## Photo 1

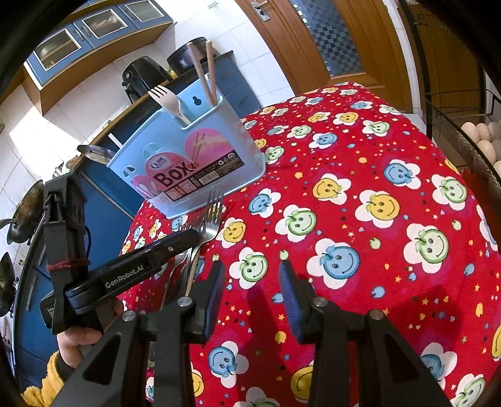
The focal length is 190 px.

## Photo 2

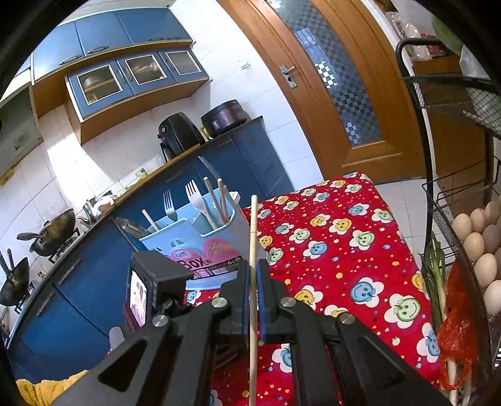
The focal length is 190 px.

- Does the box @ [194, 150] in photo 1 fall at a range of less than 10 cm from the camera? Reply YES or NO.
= NO
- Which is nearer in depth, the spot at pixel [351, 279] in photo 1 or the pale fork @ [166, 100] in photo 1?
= spot at pixel [351, 279] in photo 1
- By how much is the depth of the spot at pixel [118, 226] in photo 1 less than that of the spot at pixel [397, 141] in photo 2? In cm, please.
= 33.9
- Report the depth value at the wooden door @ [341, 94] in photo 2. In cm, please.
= 96.0
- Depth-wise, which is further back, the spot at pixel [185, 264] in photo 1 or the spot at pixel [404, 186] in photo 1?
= spot at pixel [185, 264] in photo 1
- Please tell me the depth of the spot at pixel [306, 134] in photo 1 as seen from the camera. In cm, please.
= 24.9
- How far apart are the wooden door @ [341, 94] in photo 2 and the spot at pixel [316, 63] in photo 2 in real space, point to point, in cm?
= 26.8
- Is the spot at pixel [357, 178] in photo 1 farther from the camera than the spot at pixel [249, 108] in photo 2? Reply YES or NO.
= NO
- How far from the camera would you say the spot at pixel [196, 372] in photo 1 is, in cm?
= 12.3
